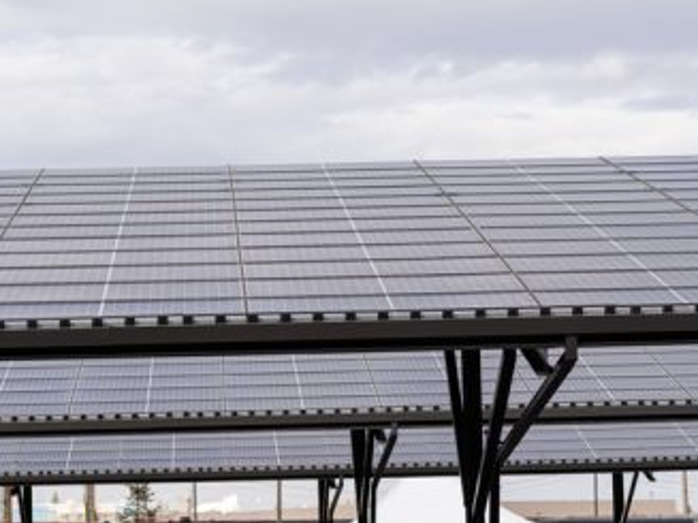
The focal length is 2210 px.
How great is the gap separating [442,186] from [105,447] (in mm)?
19909

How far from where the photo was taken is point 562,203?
2530 centimetres

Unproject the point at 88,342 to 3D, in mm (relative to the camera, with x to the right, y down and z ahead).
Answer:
(-2241, 699, 19016)

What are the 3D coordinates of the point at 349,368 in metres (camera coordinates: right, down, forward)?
(0.00, 1.75, 36.29)

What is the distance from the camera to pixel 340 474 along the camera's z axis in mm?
46414

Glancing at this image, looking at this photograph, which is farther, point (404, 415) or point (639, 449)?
point (639, 449)

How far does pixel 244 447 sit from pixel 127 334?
2715cm

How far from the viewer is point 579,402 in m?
34.0

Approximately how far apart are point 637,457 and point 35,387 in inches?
626

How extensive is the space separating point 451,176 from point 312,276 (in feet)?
25.4

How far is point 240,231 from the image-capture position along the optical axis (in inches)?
965

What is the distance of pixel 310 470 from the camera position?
4570 centimetres

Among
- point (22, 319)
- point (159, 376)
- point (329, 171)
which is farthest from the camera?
point (159, 376)

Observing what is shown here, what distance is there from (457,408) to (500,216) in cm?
225

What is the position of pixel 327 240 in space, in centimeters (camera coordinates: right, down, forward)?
(-23, -23, 2362)

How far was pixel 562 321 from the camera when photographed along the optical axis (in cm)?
1883

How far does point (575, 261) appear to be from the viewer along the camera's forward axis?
21.2 m

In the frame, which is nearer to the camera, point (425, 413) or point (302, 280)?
point (302, 280)

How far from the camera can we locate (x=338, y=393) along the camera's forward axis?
33.9m

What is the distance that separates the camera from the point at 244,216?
25.8 m

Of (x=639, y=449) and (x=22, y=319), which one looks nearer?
(x=22, y=319)

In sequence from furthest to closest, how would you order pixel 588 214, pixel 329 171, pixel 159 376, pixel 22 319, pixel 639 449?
pixel 639 449, pixel 159 376, pixel 329 171, pixel 588 214, pixel 22 319

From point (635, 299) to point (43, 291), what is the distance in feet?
17.6
